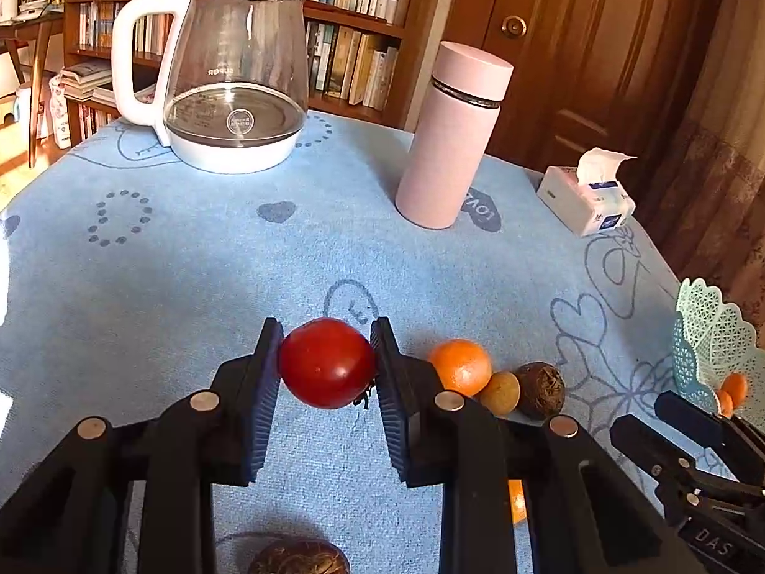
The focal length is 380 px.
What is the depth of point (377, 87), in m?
1.02
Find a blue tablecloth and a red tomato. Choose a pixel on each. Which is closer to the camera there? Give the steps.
Blue tablecloth: pixel (143, 269), depth ~ 24.0 cm
Red tomato: pixel (326, 363), depth ~ 10.4 cm
Depths: 10.4 < 24.0
Closer to the camera: red tomato
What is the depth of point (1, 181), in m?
1.43
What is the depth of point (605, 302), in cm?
30.1
